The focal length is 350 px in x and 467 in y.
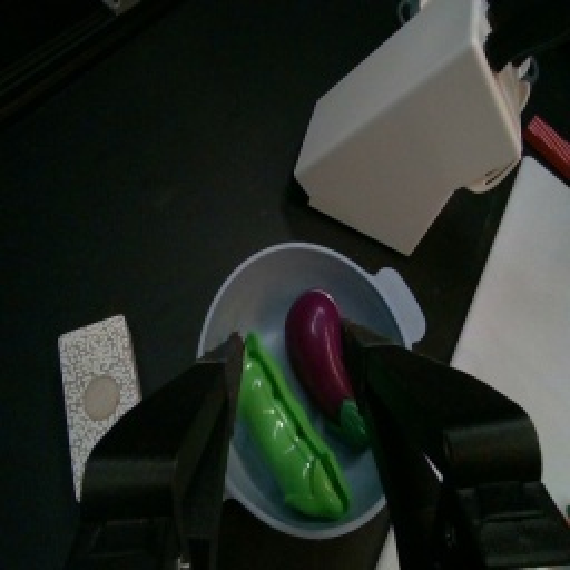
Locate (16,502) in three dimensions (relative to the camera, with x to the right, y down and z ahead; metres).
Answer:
(-0.192, 0.115, 0.247)

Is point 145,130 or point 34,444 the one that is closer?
point 34,444

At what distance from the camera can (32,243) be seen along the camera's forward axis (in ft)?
1.002

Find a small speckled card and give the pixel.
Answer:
(96,379)

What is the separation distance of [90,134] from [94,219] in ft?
0.251

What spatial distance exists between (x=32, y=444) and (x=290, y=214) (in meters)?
0.261

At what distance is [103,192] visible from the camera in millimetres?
332

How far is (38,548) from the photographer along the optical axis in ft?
0.789

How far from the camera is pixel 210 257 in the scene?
0.328 meters

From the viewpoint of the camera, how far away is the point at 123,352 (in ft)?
0.879

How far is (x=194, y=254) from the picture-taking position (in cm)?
32.6

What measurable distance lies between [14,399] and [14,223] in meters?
0.121

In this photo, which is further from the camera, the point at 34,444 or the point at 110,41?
the point at 110,41

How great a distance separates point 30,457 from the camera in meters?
0.256

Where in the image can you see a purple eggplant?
(330, 352)

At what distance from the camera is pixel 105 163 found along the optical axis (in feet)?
1.122

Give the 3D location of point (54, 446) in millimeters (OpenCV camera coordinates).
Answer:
(-174, 90, 260)

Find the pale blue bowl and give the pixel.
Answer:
[225, 312]

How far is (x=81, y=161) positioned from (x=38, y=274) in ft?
0.310
